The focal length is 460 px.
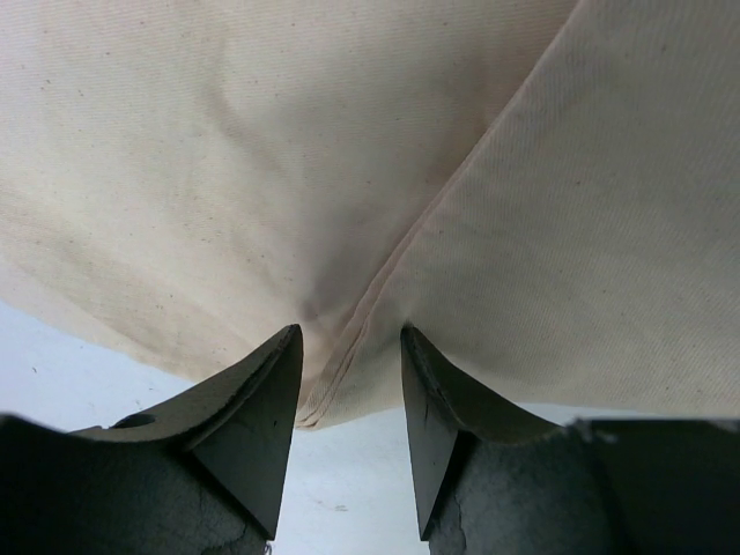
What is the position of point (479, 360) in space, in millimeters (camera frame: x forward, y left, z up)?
(147, -36, -25)

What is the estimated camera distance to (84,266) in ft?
0.560

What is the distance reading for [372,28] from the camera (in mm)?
98

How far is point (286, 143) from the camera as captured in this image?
121 millimetres

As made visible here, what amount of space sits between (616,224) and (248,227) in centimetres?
10.3

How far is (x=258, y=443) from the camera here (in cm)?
9.3

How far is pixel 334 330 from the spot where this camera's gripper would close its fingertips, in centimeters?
1.4

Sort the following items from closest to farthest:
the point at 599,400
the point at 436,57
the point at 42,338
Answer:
1. the point at 436,57
2. the point at 599,400
3. the point at 42,338

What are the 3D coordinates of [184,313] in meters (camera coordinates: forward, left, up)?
(0.175, 0.071, -0.012)

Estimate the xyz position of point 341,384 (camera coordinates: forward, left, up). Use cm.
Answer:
(16.4, 0.9, -3.7)

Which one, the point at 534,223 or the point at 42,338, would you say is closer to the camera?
the point at 534,223

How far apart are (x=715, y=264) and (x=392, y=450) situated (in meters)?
0.144

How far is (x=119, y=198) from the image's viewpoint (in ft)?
0.478

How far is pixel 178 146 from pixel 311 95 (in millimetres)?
45

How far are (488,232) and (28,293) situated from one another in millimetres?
189

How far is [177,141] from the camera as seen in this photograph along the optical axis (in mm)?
128

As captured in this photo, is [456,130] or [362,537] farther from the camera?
[362,537]

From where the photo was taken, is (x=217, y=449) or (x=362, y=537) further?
(x=362, y=537)

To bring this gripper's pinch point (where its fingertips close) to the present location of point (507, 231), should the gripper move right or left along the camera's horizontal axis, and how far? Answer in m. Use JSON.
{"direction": "right", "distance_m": 0.041}

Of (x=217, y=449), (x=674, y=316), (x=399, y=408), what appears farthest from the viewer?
(x=399, y=408)

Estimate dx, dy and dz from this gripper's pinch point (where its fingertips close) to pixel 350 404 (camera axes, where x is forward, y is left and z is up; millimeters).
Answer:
(23, 1, -29)

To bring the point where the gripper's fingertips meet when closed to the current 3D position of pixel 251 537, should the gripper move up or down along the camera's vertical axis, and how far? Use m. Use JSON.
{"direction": "down", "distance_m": 0.033}

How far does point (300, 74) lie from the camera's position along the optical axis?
0.108 meters

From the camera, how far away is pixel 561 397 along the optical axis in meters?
0.149

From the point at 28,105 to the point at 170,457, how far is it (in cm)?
13.1

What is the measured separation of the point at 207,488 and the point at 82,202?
4.96 inches

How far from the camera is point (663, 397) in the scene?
14.2 cm
